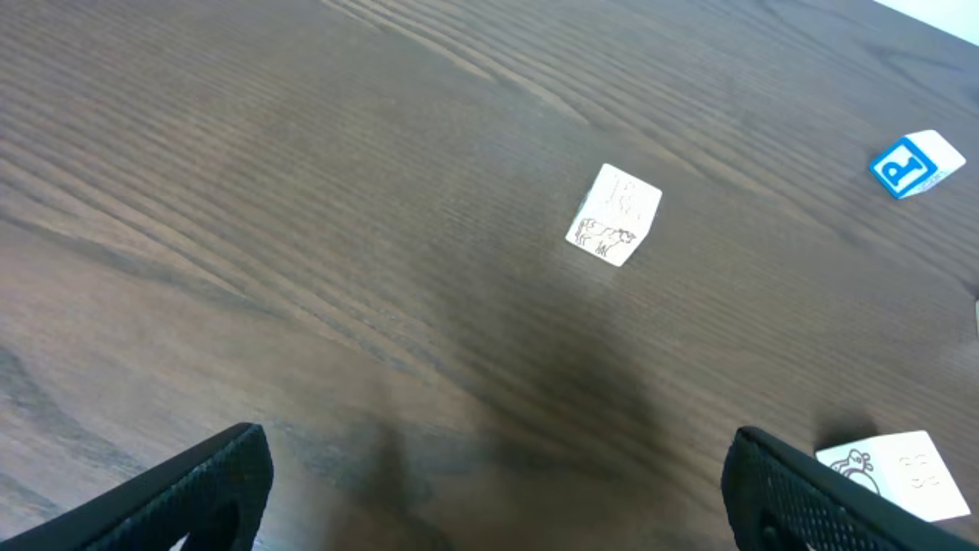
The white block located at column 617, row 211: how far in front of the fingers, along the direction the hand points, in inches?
That'd be 5.4 in.

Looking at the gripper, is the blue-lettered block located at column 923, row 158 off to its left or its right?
Should be right.

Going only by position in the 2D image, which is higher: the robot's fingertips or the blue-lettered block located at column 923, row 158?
In the 2D image, the blue-lettered block located at column 923, row 158 appears higher than the robot's fingertips.

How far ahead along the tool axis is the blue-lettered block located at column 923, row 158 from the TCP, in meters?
Around 0.231 m forward.

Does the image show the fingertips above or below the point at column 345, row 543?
The fingertips appear above the point at column 345, row 543 in the image.

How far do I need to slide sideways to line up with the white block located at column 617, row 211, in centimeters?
Best guess: 5.5 cm to the right.

